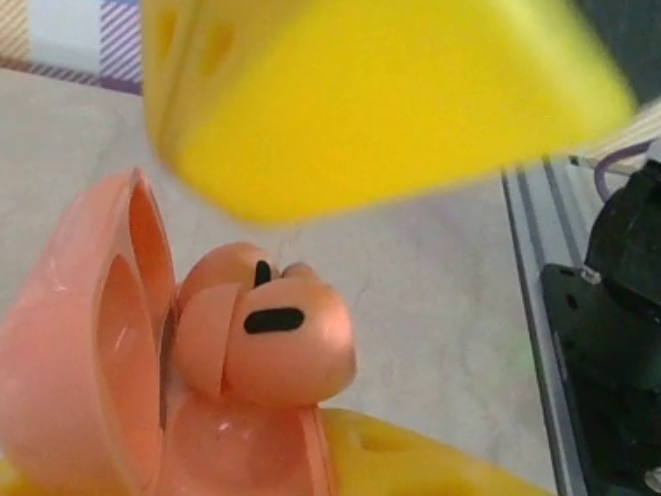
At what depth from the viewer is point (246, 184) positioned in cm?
6.2

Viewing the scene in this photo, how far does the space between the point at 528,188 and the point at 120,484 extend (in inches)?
25.29

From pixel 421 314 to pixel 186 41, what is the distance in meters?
0.447

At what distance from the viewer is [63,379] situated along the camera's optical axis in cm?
6.1

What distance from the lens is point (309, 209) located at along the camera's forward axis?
65 millimetres

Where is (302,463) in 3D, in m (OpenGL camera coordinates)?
(-0.003, -0.024, -0.081)

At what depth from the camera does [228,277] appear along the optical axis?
9.3cm

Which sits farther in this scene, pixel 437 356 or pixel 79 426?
pixel 437 356

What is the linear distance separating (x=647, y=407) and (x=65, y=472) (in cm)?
44.5

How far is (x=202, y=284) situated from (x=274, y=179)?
0.115 ft

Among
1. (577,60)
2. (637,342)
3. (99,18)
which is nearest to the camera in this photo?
(577,60)

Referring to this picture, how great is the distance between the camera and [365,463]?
8.3 cm

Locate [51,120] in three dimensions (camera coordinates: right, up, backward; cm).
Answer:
(-26.5, 12.1, -62.0)

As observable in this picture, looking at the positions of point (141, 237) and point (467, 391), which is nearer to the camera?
point (141, 237)

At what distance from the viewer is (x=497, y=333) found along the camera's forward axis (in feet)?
1.632

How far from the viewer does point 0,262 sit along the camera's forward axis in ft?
1.490

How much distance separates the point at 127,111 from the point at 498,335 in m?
0.404

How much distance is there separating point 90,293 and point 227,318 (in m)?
0.021

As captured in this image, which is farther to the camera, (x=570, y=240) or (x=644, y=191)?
(x=570, y=240)

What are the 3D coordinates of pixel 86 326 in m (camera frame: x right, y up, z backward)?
(-0.023, -0.007, -0.063)

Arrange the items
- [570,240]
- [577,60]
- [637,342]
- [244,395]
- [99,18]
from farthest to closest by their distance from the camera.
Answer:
[99,18] > [570,240] > [637,342] > [244,395] > [577,60]

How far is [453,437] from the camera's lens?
41.6cm

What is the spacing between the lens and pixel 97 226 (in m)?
0.074
